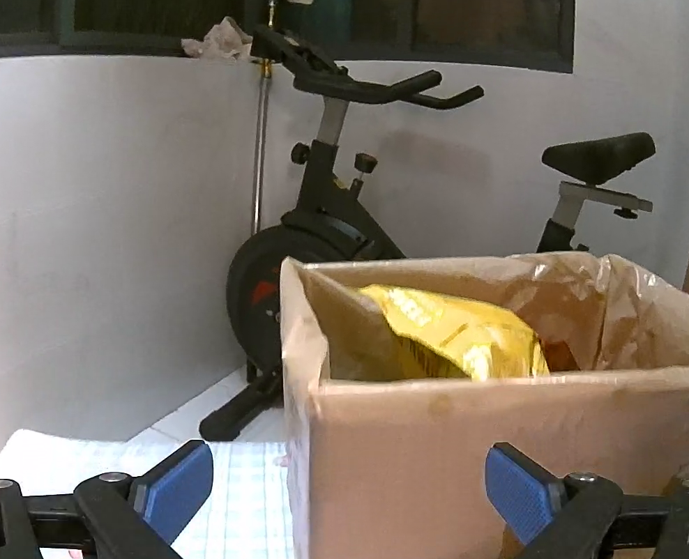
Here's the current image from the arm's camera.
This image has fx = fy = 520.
Between pixel column 677, row 129 and pixel column 508, row 36, how much farther out is the latter?
a. 22.8 cm
b. 45.7 cm
a
I'm trying to tell which is farther from the camera, pixel column 230, row 502 or pixel column 137, row 555.
a. pixel column 230, row 502
b. pixel column 137, row 555
a
Estimate how far from the lens pixel column 270, row 465 is.
a. 49.3 cm
b. 34.4 cm
c. 24.0 cm
a
If I drew a straight line from pixel column 230, row 502 to pixel column 130, row 214, how long would it be?
a. 91.3 cm
b. 9.1 cm
c. 19.7 cm
d. 42.4 cm
a
Is pixel column 130, row 214 further away from the camera than pixel column 422, row 7?
a. No
b. Yes
a
